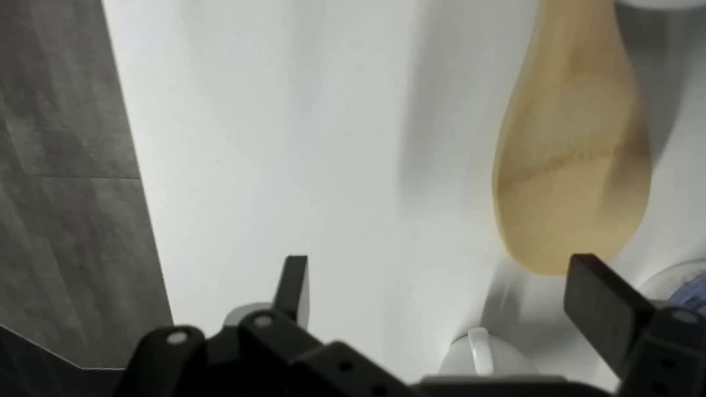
Question: Please give distance of pixel [386, 292] from pixel [56, 219].
[1] 135.6 cm
[2] 245.4 cm
[3] 444.0 cm
[4] 75.0 cm
Answer: 1

Question: Could you estimate how far pixel [386, 292] is from the camera?
[1] 12.1 cm
[2] 25.3 cm
Answer: 2

Question: How far apart are the mug seen at [497, 356] and pixel [434, 199] in real space, point to point?
[1] 15.2 cm
[2] 8.9 cm
Answer: 2

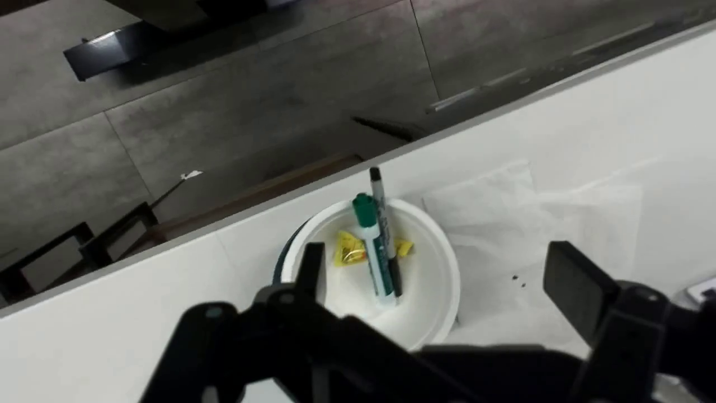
Question: Please give distance of pixel [56, 178] from the white bowl seen at [428, 303].
[1] 66.4 cm
[2] 125.6 cm
[3] 448.9 cm
[4] 237.5 cm
Answer: 2

Question: Could you estimate how far the white bowl seen at [428, 303] is from the camera?
[1] 62.8 cm
[2] 165.0 cm
[3] 38.7 cm
[4] 101.8 cm
Answer: 3

Question: How far apart are pixel [509, 350] and pixel [318, 193] in real space, point to point?
[1] 16.3 cm
[2] 33.3 cm
[3] 68.2 cm
[4] 139.4 cm
Answer: 2

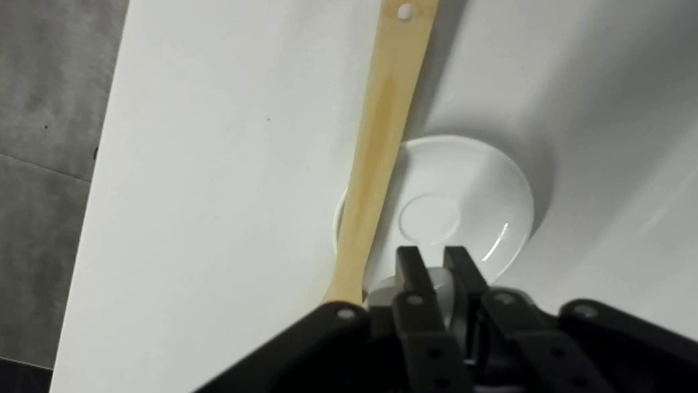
Question: Please give distance of pixel [53, 256] from pixel [545, 258].
[1] 145.5 cm
[2] 67.3 cm
Answer: 1

Question: Could you estimate how far pixel [587, 165] is from the camera?
[1] 30.3 cm
[2] 17.2 cm
[3] 94.3 cm
[4] 53.5 cm
Answer: 1

Question: How far apart are pixel [21, 134] and pixel [496, 223] in real space, point to point?
[1] 83.0 cm
[2] 200.2 cm
[3] 128.9 cm
Answer: 3

